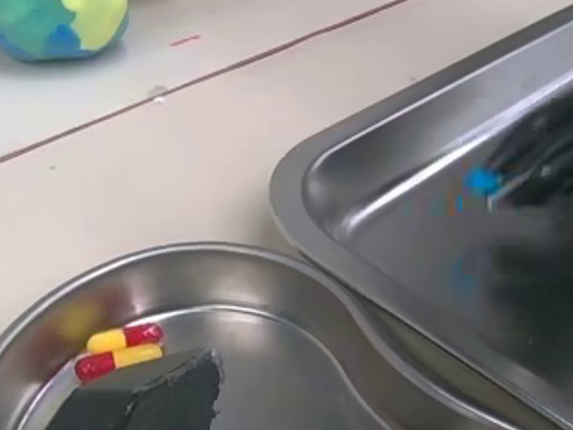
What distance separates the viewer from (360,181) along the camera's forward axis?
271 millimetres

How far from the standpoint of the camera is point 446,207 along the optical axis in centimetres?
27.4

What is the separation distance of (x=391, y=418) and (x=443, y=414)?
0.02m

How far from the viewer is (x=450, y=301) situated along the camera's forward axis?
233 mm

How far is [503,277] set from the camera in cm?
24.2

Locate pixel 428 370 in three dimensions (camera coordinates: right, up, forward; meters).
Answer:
(0.038, -0.042, 0.190)

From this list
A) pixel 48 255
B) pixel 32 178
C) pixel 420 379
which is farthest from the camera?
pixel 32 178

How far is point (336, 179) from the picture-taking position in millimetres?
263

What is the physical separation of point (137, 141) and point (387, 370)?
0.510ft

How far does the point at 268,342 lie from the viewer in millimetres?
215

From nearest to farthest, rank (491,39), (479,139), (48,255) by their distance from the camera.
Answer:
(48,255)
(479,139)
(491,39)

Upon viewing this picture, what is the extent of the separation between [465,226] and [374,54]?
13.2cm

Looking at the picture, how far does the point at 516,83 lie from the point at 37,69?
0.21m

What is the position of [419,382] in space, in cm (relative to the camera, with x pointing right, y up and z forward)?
(3.4, -4.3, 18.2)

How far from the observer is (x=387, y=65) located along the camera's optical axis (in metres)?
0.36

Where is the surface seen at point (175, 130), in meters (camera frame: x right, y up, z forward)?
(-0.043, 0.033, 0.307)

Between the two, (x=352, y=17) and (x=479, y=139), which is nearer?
(x=479, y=139)

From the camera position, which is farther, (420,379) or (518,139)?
(518,139)

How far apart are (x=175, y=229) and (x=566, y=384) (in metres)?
0.14

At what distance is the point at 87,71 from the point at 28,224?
0.11m

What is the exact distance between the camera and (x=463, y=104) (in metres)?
0.31

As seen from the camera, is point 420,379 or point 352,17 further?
point 352,17

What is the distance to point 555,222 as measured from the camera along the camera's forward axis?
0.875 ft
